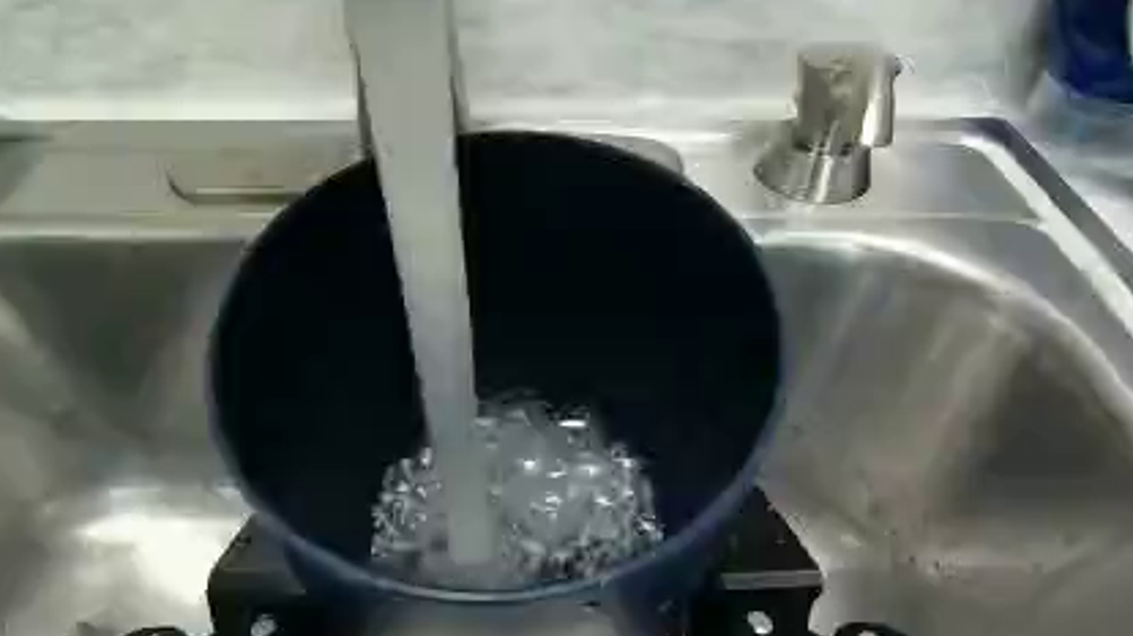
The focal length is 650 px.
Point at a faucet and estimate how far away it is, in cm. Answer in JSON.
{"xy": [817, 165], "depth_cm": 30.4}
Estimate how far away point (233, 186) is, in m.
0.33
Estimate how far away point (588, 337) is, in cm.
14.6
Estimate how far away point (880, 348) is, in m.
0.30
